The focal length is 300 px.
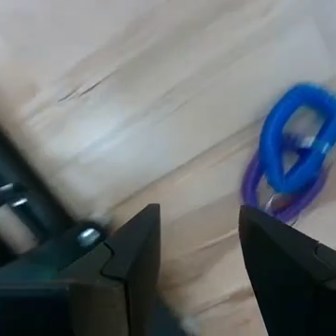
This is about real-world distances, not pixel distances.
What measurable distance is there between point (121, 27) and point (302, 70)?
0.310 feet

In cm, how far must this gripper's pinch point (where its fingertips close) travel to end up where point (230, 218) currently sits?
8.3

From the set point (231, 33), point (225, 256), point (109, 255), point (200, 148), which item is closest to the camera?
point (109, 255)

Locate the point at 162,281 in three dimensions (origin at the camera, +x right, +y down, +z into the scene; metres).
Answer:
(-0.004, 0.079, 0.209)

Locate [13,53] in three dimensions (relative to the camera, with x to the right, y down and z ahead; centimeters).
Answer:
(-8.3, -6.2, 16.3)

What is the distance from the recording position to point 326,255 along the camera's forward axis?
6.7cm

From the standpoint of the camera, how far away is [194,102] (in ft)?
0.54

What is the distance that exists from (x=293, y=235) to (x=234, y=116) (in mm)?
97

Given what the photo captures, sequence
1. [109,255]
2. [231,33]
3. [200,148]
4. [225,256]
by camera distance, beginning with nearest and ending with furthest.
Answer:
[109,255], [231,33], [200,148], [225,256]

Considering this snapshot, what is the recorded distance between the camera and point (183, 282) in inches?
8.17

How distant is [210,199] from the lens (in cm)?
18.3

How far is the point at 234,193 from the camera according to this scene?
0.18m

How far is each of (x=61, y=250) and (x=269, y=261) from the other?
13.5 centimetres

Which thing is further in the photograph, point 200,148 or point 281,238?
point 200,148

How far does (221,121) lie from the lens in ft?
0.54

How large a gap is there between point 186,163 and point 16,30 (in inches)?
4.53

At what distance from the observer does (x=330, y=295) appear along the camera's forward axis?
0.05 meters

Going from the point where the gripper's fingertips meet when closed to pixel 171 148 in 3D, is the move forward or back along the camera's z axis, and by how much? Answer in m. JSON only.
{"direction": "forward", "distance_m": 0.065}

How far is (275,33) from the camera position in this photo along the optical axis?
0.15 metres

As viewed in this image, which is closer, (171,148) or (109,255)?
(109,255)

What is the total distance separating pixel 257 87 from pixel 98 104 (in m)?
0.09

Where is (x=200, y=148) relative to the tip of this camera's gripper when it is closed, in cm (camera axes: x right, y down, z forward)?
(0.7, -3.1, 6.3)

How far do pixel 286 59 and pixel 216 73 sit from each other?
0.117ft

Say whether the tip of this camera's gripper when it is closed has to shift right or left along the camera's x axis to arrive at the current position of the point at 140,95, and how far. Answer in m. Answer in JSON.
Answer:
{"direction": "left", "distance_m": 0.026}

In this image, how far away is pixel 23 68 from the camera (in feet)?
0.54

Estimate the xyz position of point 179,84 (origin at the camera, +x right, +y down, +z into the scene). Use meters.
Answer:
(0.006, -0.044, 0.161)

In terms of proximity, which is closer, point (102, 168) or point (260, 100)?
point (260, 100)
